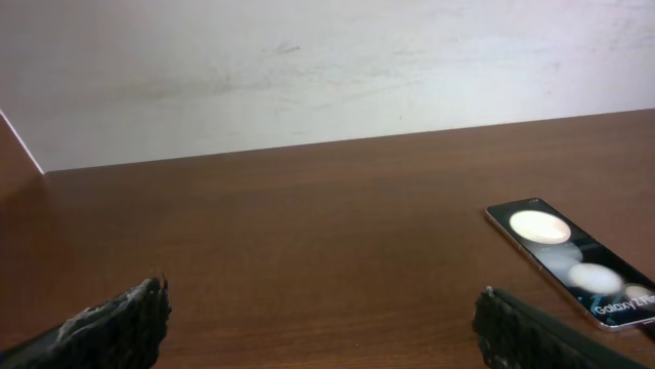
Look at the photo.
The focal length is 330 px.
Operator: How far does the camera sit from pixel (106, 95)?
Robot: 58.9 cm
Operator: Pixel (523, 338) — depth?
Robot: 7.7 cm
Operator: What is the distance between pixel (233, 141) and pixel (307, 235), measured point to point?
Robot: 31.4 cm
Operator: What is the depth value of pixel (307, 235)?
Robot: 39.9 cm
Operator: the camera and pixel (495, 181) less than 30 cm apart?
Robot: Nope
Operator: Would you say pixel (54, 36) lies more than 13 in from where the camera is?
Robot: Yep
